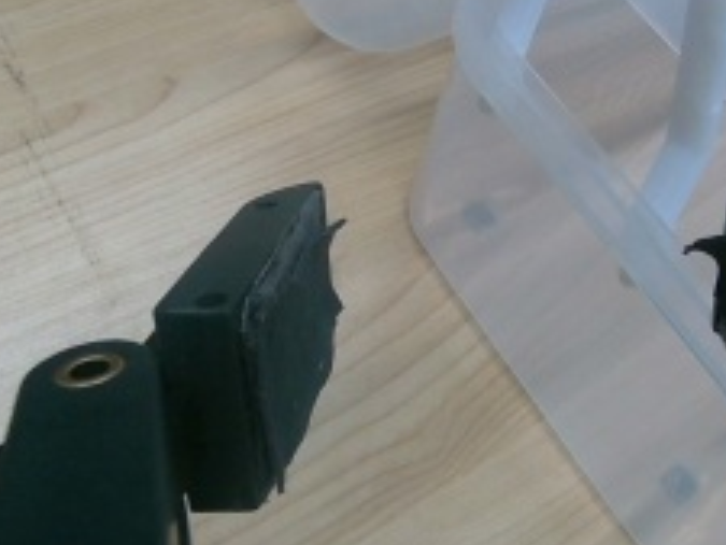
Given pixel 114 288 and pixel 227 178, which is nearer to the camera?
pixel 114 288

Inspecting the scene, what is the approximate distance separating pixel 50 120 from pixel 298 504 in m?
0.159

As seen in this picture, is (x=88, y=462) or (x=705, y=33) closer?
(x=88, y=462)

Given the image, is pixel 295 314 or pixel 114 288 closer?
pixel 295 314

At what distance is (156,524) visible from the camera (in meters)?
0.058

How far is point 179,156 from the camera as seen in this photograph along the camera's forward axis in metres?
0.264

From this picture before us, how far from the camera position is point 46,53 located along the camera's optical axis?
27.6cm

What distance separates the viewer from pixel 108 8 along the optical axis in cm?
29.0

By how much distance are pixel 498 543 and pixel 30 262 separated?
6.71 inches

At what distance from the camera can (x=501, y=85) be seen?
0.171m

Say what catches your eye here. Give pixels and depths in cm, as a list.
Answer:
- box (569, 375): 20.9 cm

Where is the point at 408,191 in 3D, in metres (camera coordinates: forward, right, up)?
(0.269, 0.018, 0.031)

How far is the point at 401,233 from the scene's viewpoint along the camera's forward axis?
10.25 inches

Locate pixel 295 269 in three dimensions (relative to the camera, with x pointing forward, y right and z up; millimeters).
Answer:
(92, -8, 0)

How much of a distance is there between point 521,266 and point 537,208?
2.5 centimetres

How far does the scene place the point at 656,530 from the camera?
20.6cm

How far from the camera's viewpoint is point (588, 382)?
0.202 meters
